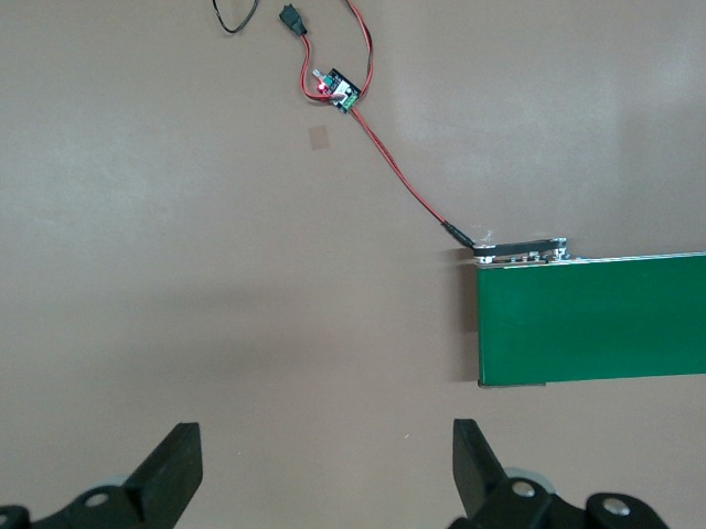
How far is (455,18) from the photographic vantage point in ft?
1.753

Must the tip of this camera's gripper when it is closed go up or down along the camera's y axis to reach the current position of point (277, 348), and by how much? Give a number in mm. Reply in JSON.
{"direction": "down", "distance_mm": 51}

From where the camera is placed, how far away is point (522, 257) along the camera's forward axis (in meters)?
0.522

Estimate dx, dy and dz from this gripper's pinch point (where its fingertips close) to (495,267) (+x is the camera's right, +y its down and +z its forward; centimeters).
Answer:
(17.7, -6.5, 34.8)

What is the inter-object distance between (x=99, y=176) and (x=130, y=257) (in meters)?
0.117

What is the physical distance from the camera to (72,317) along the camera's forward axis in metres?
0.613

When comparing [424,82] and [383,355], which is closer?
[424,82]

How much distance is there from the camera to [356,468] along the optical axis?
633mm

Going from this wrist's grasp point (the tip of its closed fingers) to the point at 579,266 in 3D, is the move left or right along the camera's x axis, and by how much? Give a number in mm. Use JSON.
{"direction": "right", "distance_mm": 275}

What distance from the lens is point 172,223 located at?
1.927ft

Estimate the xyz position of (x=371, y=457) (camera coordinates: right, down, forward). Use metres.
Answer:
(0.022, 0.279, 0.629)

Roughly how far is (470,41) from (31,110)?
58.8 cm

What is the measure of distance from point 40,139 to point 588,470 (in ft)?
2.961

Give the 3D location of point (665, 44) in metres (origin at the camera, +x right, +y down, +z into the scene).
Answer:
(0.386, -0.281, 0.530)

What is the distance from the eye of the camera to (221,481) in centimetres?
64.4

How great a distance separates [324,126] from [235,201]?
157 mm

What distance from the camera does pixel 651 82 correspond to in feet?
1.761

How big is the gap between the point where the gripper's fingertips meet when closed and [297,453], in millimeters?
520

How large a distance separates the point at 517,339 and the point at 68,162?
639mm

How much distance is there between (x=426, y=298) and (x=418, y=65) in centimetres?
30.5

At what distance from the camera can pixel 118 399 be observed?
2.067 feet

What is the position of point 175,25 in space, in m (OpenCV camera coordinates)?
(-0.234, -0.316, 0.549)

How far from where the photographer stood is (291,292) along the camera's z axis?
596 mm

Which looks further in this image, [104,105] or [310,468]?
[310,468]
